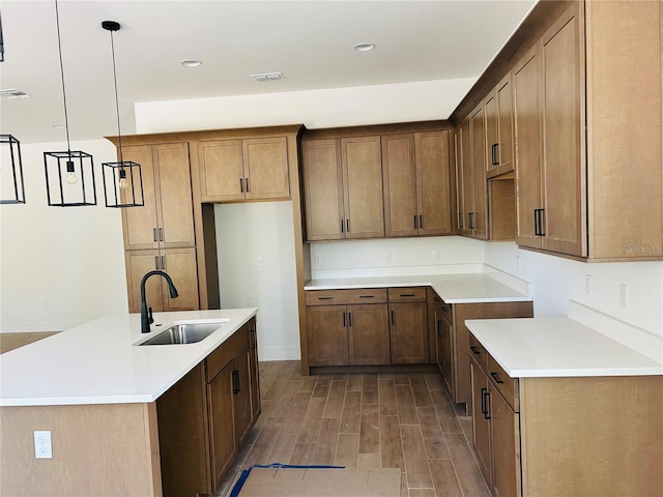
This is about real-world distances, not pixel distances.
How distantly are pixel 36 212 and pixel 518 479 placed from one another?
23.6ft

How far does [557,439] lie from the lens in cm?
189

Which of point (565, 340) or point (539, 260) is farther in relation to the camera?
point (539, 260)

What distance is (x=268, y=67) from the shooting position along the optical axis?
150 inches

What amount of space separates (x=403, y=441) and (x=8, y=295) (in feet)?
21.6

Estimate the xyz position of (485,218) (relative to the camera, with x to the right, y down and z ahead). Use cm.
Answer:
(117, -22, 343)

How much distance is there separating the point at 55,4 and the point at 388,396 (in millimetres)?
3668

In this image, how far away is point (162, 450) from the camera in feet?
8.04

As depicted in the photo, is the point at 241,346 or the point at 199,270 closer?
the point at 241,346

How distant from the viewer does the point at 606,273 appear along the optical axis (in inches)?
90.0

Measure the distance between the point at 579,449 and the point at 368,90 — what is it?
3686mm

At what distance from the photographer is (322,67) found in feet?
12.7

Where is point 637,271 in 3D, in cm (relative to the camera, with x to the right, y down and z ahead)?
(137, 10, 203)

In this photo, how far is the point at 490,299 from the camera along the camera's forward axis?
3.38 m

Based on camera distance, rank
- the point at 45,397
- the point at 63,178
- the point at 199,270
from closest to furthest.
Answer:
the point at 45,397, the point at 199,270, the point at 63,178

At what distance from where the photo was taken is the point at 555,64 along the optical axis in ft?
6.57

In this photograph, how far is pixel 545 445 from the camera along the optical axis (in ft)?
6.20

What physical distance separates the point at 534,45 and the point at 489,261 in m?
2.62

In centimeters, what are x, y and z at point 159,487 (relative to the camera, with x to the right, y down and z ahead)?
(-70, 97, 184)

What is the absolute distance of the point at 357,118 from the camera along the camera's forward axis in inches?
181

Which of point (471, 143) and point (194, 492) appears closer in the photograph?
point (194, 492)

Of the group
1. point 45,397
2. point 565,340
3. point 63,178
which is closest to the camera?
point 45,397

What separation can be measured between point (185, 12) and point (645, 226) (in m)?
2.70
